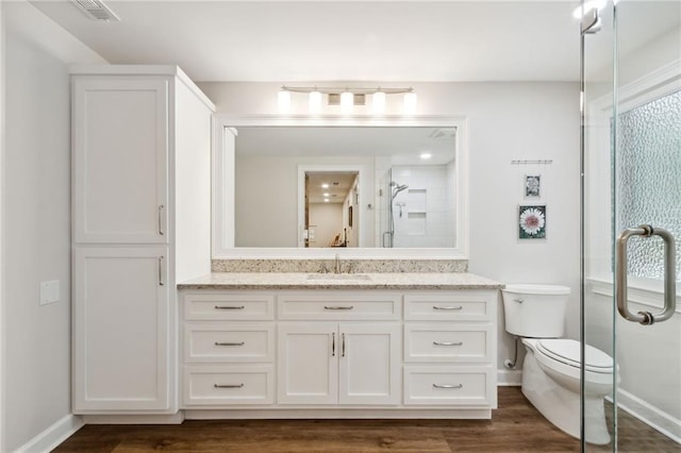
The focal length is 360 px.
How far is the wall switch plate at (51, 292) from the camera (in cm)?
191.1
